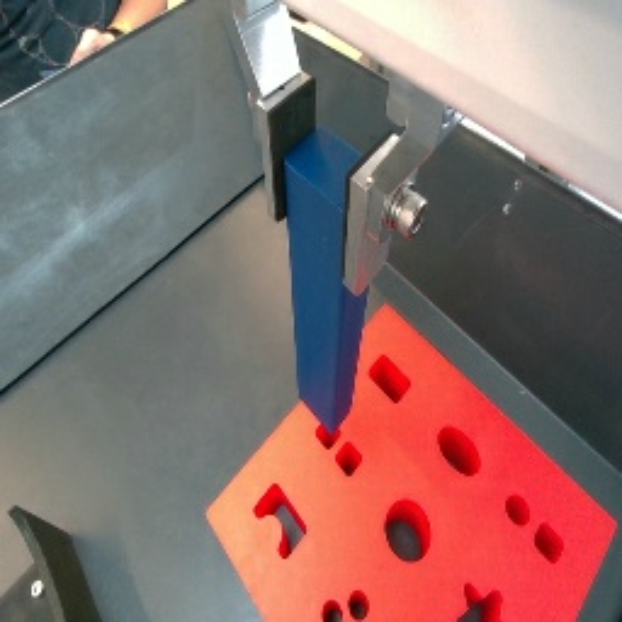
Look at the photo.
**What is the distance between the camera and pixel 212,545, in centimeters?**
34.6 centimeters.

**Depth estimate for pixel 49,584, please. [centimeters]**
28.9 centimeters.

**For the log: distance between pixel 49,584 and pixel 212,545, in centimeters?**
12.6 centimeters.

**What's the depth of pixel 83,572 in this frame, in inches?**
13.6 inches.

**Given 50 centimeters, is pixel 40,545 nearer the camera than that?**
Yep.

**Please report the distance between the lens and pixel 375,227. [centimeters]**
11.4 centimeters.

